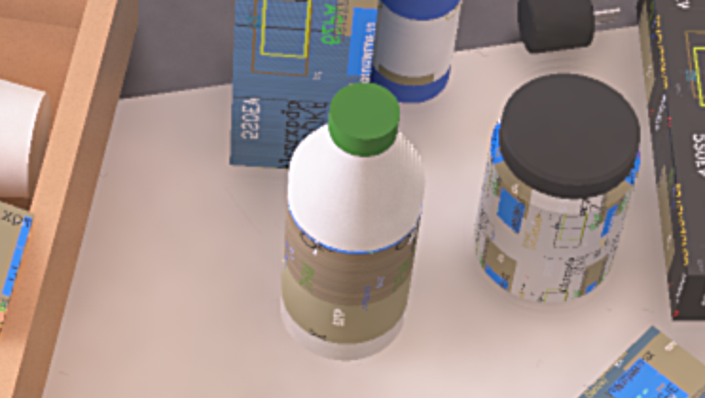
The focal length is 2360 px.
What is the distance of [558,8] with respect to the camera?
120.3 cm

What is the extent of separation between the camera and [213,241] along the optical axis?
1143 mm

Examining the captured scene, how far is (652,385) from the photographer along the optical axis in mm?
1092

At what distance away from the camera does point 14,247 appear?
1.038 m

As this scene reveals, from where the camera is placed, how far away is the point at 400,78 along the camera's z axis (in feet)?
3.883

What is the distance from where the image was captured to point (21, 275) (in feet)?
3.399
